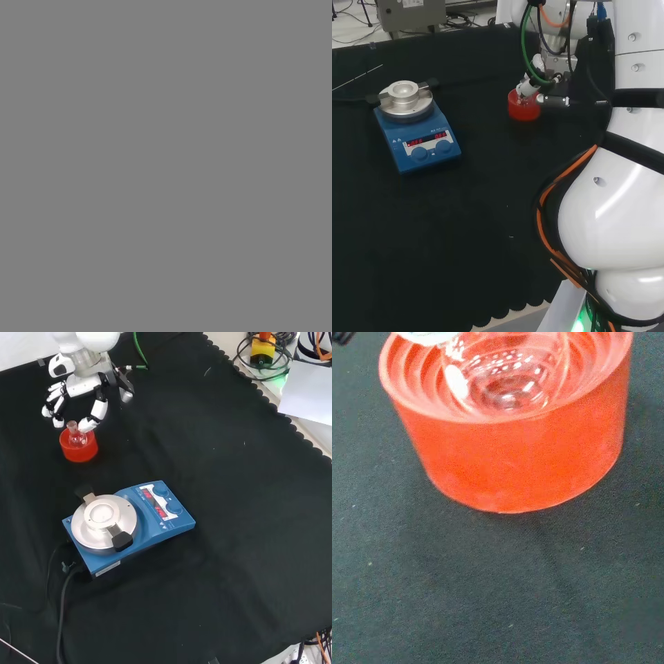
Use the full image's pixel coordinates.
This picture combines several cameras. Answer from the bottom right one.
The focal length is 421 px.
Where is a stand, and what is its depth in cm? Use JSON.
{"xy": [512, 456], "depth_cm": 14.4}
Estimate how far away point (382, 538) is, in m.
0.17
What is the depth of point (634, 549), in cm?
15.1
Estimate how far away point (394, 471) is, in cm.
19.6
